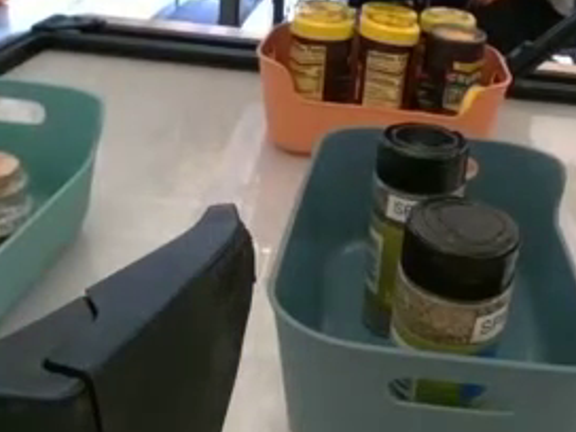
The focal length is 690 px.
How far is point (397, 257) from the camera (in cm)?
34.6
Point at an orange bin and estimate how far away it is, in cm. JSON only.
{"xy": [301, 119], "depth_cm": 56.4}
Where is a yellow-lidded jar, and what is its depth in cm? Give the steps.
Position in the image: (325, 20)
Edge pixels: (291, 49), (350, 51)
Size in the image = √((350 - 291)² + (51 - 49)²) = 59 px
True size ≈ 5.1 cm
Depth = focal length · true size / size in the image = 690 · 5.1 / 59 = 59.6 cm
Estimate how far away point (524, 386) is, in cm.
25.1
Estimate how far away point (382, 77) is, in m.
0.581
